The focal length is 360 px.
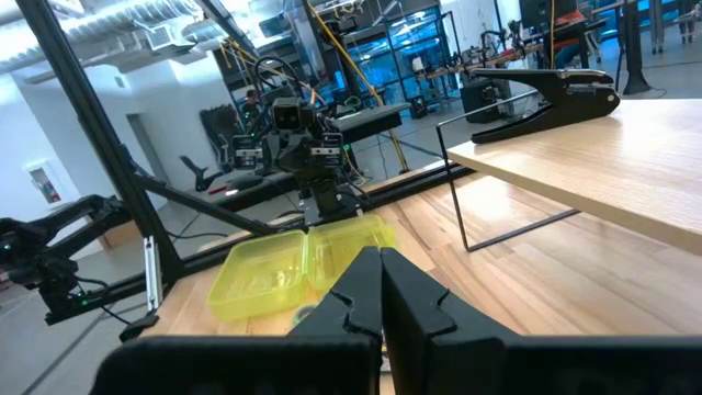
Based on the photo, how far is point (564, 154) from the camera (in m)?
0.298

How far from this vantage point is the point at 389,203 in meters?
0.754

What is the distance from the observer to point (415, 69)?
457.8cm

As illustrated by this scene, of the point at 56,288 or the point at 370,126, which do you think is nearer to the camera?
the point at 56,288

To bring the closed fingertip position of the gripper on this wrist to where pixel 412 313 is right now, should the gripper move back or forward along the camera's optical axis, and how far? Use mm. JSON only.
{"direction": "back", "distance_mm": 40}

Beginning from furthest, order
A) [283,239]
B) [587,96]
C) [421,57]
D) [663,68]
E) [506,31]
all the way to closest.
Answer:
[421,57], [506,31], [663,68], [283,239], [587,96]

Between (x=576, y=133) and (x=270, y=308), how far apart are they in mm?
419

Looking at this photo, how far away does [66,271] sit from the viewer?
73.2 centimetres

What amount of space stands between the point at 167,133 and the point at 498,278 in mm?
4959

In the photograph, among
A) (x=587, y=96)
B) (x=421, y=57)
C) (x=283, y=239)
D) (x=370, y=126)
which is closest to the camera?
(x=587, y=96)

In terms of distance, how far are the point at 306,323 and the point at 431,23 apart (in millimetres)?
5078

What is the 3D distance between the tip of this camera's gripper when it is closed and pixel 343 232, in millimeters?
565

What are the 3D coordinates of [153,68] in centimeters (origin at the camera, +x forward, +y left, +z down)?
(444.2, 247.0, -164.5)

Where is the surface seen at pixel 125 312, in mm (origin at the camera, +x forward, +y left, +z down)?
(678, 430, 217)

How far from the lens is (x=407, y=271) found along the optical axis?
86mm

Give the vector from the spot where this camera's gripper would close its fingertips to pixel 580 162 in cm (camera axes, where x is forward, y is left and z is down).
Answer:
(16.2, -16.8, -4.6)

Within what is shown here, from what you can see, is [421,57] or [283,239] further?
[421,57]

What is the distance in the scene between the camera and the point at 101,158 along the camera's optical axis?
66.1cm

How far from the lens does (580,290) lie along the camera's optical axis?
1.148ft

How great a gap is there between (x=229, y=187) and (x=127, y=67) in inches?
170.37

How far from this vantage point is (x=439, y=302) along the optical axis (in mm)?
70

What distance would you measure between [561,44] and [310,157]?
393.1cm

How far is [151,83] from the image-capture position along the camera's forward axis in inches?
175.98

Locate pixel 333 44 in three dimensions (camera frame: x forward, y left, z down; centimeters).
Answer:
(130.4, 5.6, -56.9)

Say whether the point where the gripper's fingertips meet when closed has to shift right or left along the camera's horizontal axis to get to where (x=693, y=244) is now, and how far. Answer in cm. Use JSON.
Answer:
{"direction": "right", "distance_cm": 14.6}

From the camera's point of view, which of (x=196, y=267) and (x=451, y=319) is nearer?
(x=451, y=319)

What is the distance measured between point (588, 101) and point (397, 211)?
395 millimetres
